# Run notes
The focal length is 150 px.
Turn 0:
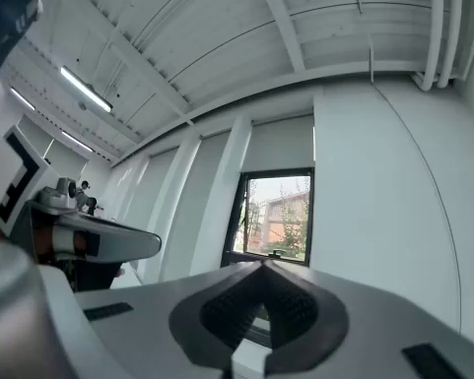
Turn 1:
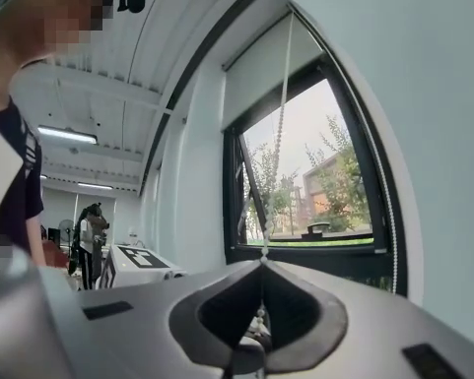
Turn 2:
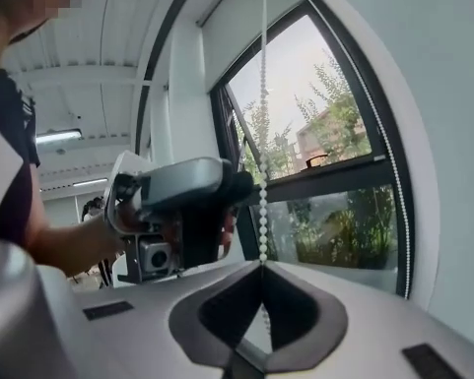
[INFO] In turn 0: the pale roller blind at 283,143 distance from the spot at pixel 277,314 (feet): 5
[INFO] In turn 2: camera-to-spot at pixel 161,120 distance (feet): 5
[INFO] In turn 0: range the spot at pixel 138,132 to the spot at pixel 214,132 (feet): 7
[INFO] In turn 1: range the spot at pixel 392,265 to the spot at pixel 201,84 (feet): 4
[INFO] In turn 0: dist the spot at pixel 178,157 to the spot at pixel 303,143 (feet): 5
